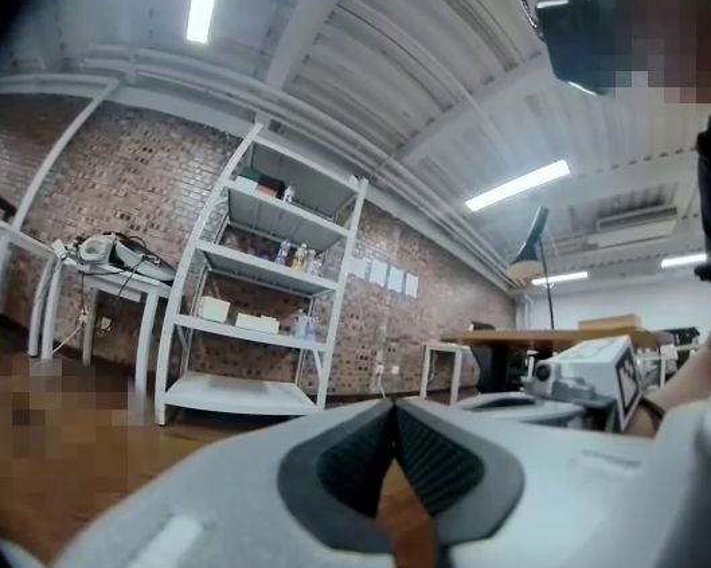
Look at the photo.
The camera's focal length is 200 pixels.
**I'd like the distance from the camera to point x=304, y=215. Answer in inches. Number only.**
51

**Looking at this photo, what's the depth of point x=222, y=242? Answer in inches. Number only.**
61

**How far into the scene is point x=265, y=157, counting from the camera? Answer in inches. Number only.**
55

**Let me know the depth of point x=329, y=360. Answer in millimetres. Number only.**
1252

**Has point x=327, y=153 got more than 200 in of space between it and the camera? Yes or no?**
No.

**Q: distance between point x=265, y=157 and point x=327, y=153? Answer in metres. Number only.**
1.05

